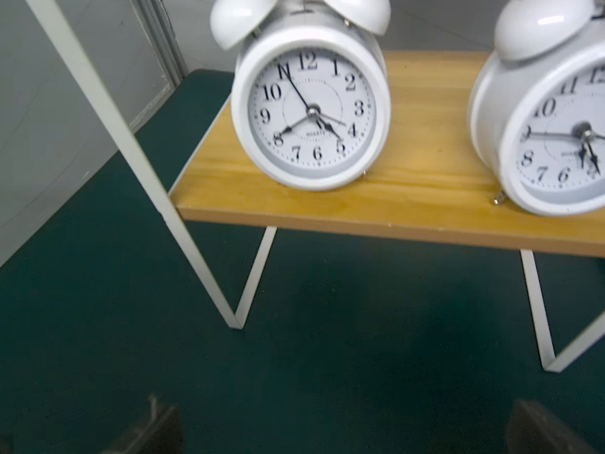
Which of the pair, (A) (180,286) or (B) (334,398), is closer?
(B) (334,398)

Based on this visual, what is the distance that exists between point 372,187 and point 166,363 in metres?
0.259

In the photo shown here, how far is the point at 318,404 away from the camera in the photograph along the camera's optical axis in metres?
0.300

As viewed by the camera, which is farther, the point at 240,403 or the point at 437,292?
the point at 437,292

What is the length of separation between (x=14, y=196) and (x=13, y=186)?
0.043 feet

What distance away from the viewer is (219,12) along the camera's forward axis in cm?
16.4

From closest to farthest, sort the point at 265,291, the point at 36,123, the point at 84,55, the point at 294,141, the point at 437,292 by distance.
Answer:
the point at 84,55
the point at 294,141
the point at 437,292
the point at 265,291
the point at 36,123

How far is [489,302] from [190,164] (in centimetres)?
30.0

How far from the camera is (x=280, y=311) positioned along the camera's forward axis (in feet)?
1.193

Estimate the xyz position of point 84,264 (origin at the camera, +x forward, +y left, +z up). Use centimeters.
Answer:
(43.2, 25.2, -4.2)

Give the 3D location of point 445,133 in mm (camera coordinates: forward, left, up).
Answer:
(240, -102, 61)

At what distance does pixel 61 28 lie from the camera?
0.499 ft

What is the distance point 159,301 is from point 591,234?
0.383 metres

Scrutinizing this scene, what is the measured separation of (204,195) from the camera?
22.8 centimetres

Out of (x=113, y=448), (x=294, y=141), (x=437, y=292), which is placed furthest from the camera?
(x=437, y=292)

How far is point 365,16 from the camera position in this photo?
0.157m

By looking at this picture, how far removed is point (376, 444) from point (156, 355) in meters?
0.219

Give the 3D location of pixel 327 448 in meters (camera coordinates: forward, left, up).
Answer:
(0.278, -0.022, -0.167)

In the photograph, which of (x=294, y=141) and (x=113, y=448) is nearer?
(x=113, y=448)

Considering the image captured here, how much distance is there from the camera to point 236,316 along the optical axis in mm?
364

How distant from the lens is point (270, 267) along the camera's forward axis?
15.74 inches

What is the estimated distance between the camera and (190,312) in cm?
37.7

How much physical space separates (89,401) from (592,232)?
40.7cm
